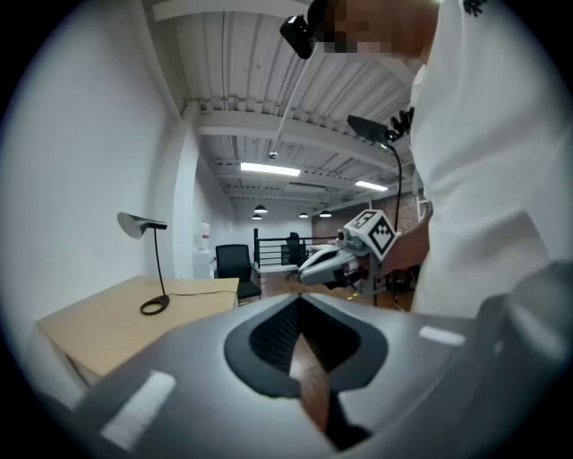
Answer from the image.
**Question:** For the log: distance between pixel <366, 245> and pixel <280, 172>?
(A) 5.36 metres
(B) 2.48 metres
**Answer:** (B)

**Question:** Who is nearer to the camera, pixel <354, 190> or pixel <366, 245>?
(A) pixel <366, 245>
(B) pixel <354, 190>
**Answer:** (A)

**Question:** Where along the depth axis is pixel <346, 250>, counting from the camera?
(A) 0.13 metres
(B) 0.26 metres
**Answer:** (B)

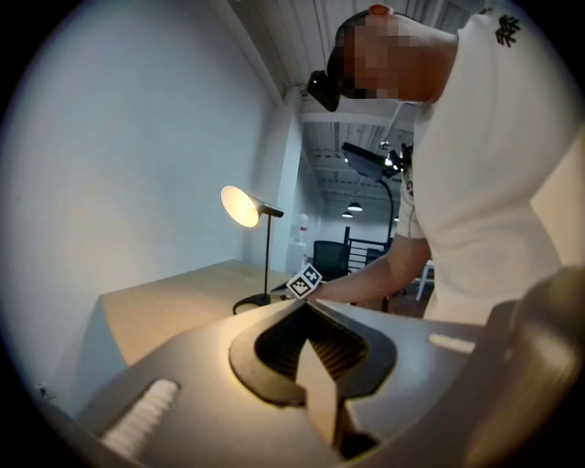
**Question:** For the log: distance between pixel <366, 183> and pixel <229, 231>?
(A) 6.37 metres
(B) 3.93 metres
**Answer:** (B)

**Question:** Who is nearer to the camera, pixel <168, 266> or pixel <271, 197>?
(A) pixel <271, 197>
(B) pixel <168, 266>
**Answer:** (B)

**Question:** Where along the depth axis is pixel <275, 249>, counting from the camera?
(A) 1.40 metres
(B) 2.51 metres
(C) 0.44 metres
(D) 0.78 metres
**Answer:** (A)

